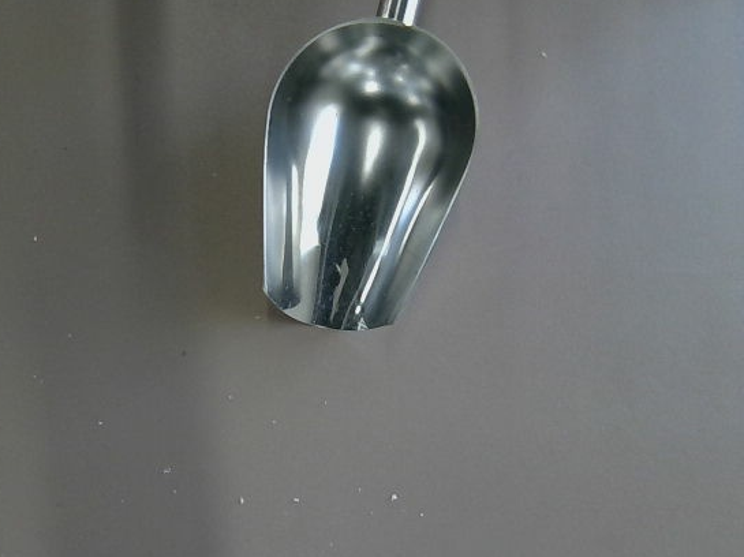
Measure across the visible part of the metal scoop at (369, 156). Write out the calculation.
True span: about 14.2 cm
Edges: (365, 328), (373, 19)
Span in the image = sqrt((373 - 365)^2 + (328 - 19)^2) = 309 px
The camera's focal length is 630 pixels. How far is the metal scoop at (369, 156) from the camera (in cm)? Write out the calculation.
Depth = focal length * true span / span in the image = 630 * 14.2 / 309 = 29.0 cm
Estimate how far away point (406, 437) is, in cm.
33.4
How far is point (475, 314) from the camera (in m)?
0.332
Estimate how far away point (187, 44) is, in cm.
32.4
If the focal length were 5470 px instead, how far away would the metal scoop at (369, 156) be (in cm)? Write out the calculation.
Depth = focal length * true span / span in the image = 5470 * 14.2 / 309 = 251.4 cm
